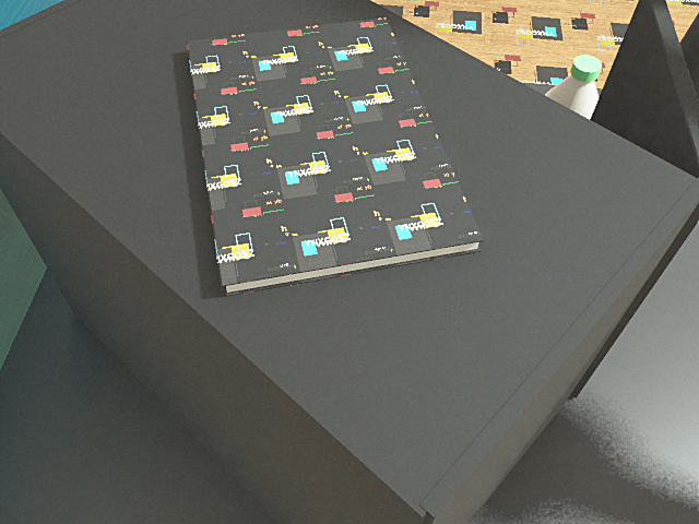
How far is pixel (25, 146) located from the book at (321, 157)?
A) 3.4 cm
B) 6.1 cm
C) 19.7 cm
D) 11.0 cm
C
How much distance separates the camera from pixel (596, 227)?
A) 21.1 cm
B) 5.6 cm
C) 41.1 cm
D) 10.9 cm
C
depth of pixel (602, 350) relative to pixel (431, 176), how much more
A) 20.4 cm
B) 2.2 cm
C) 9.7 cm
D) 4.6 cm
A
